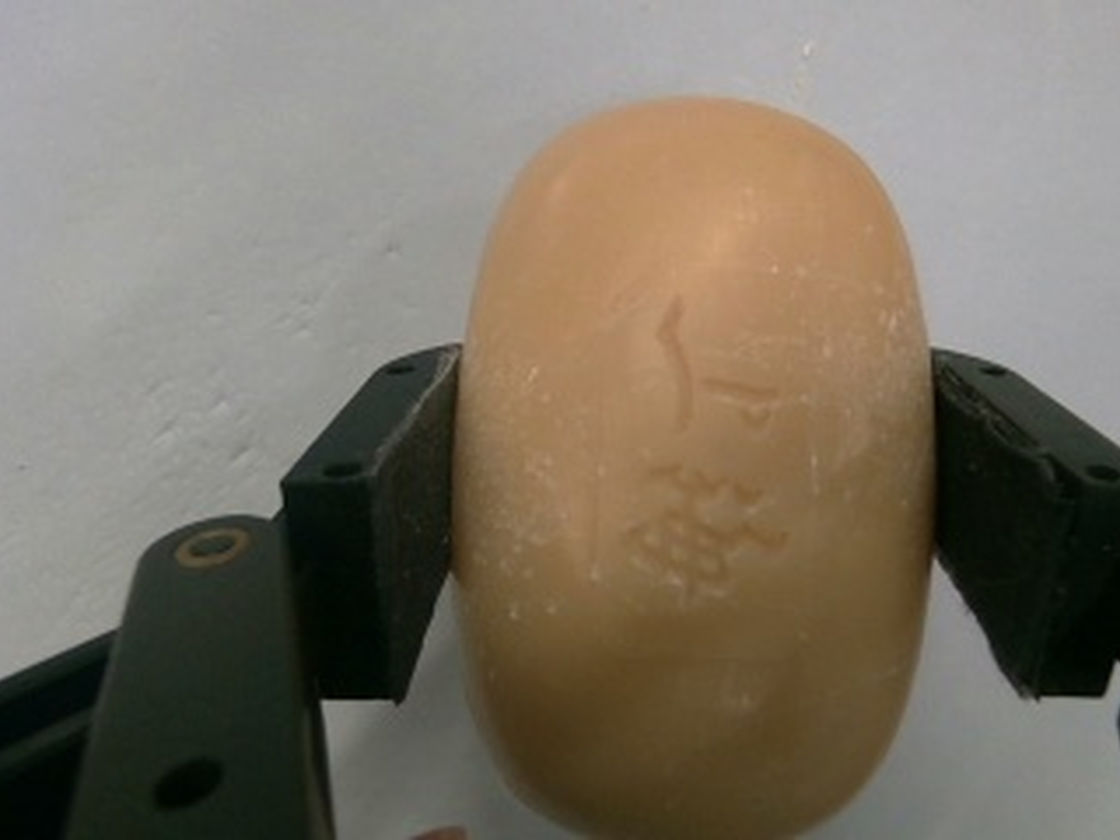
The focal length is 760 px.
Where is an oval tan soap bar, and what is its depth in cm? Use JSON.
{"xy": [694, 425], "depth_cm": 8.1}
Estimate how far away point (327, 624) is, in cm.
7.6
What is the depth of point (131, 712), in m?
0.054
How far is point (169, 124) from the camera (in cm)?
13.0
